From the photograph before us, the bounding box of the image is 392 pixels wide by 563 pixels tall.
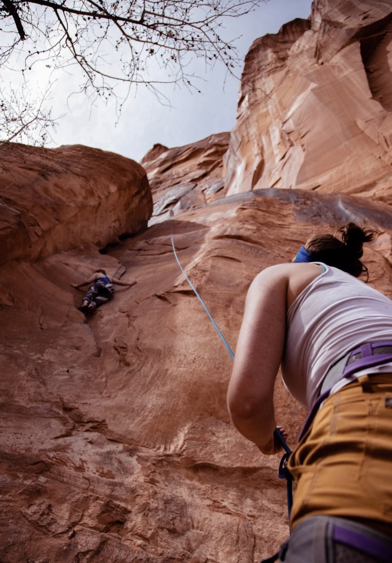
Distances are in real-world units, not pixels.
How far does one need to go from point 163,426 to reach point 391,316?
261 centimetres

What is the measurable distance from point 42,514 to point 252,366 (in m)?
1.64

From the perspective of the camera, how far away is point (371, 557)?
66 cm

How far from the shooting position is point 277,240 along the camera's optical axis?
695 cm

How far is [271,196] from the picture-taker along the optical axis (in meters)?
8.77

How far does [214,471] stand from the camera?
2990mm

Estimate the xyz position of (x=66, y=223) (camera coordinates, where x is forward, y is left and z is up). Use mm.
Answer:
(7750, 2561, 1145)

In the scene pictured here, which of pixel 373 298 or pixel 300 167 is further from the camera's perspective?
pixel 300 167

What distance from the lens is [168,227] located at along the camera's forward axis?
9.91m

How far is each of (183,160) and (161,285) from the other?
800 inches

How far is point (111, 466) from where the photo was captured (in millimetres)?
2775

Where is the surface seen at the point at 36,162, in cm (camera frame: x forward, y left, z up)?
(806, 328, 244)

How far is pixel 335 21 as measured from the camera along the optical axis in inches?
563

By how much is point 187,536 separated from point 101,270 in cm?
524

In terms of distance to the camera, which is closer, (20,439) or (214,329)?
(20,439)

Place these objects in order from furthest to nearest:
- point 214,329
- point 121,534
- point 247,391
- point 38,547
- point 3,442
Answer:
point 214,329 > point 3,442 > point 121,534 > point 38,547 > point 247,391

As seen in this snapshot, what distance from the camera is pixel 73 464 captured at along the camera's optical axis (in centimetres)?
265

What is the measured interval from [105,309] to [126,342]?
4.36 feet

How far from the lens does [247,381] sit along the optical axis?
1.20 metres

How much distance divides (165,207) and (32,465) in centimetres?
1787

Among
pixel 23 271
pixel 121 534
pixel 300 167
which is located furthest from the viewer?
pixel 300 167

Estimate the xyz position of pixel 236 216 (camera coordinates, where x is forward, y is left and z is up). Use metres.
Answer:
(7.85, -0.81, 1.29)
